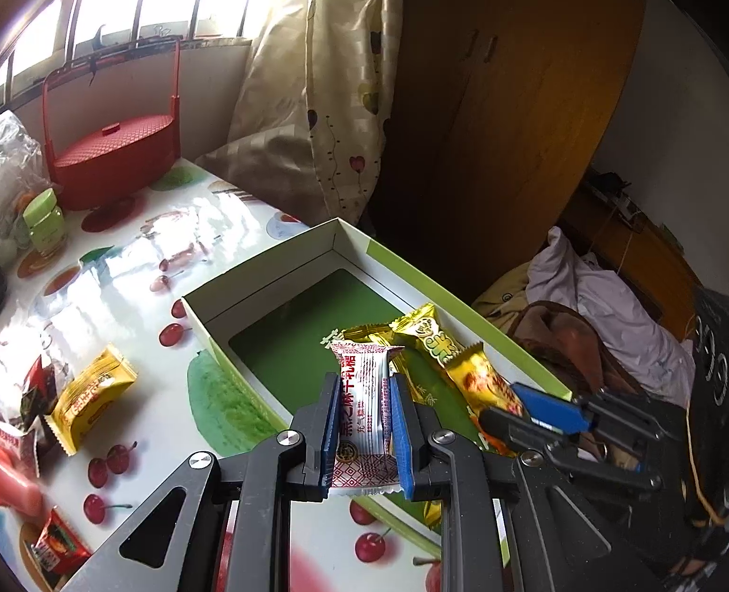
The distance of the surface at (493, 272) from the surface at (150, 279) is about 93.4cm.
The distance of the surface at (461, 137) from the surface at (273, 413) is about 84.2cm.
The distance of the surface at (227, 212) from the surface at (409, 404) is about 27.8cm.
